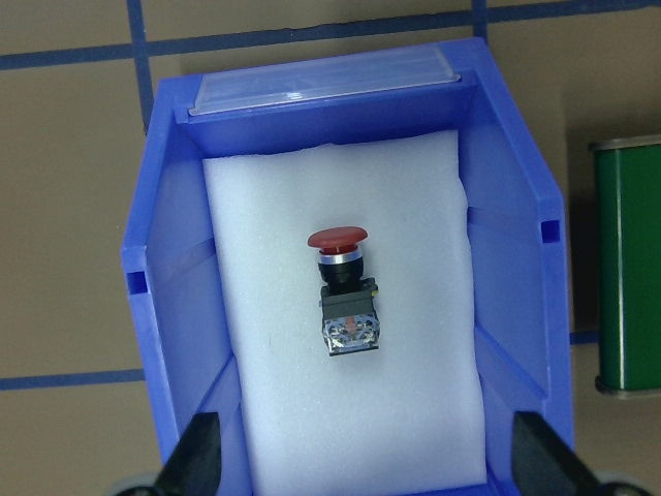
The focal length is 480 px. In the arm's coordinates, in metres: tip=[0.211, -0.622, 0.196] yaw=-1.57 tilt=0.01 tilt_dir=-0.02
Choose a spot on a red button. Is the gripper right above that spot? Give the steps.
Red button: at (336, 240)
Where the gripper would land: (354, 317)
Offset right in the picture ~ -0.011 m
Offset up in the picture ~ 0.050 m
Picture right, in the arm's axes = (cos(yaw), sin(yaw)) = (cos(-1.57), sin(-1.57)) = (0.001, -1.000)
Picture up, in the arm's axes = (-sin(yaw), cos(yaw)) = (1.000, 0.001)
Move = offset right * picture right + offset up * picture up = -0.011 * (0.001, -1.000) + 0.050 * (1.000, 0.001) = (0.050, 0.011) m
Target = tip + move = (0.211, -0.622) + (0.050, 0.011) = (0.261, -0.611) m
Length of the move = sqrt(0.050**2 + 0.011**2) = 0.051 m
Lined up (within 0.02 m)? 0.051 >= 0.02, so no
